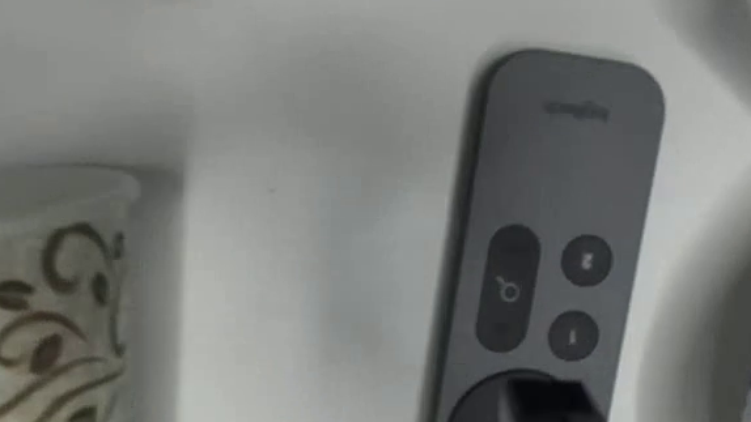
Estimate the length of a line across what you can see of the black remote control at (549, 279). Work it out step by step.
Real size ≈ 4.9 cm
Edge pixels: (442, 261), (631, 294)
Apparent size = √((631 − 442)² + (294 − 261)²) = 192 px
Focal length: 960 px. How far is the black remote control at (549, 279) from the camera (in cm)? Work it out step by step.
Depth = focal length × real size / apparent size = 960 × 4.9 / 192 = 24.5 cm
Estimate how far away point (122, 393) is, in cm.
20.3
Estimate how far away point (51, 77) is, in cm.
23.1
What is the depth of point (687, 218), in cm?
25.1
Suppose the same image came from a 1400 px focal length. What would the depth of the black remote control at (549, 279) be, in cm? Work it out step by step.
Depth = focal length × real size / apparent size = 1400 × 4.9 / 192 = 35.7 cm
